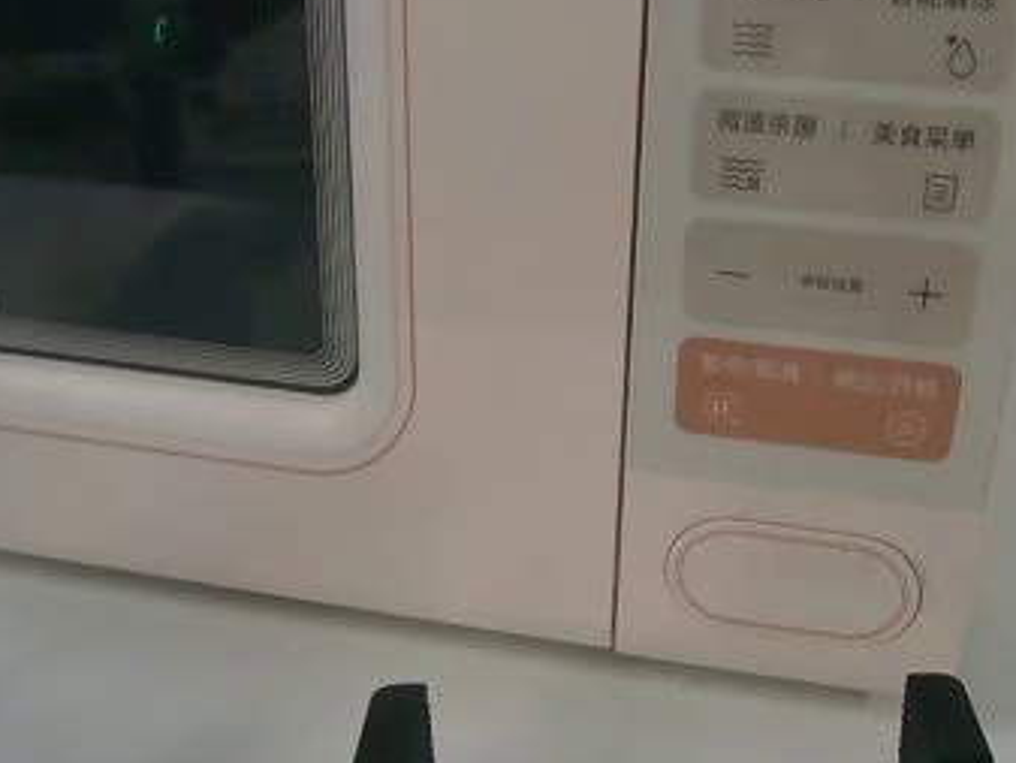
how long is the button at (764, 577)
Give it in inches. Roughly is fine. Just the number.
2
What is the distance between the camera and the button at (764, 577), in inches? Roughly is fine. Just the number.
11
